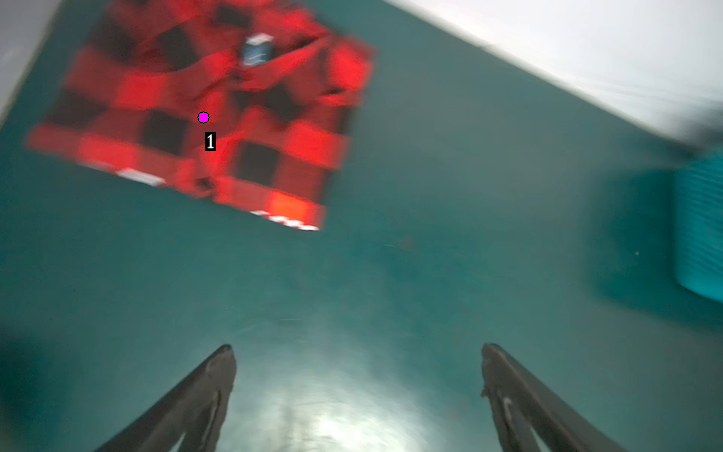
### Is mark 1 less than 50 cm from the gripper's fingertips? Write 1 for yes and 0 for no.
1

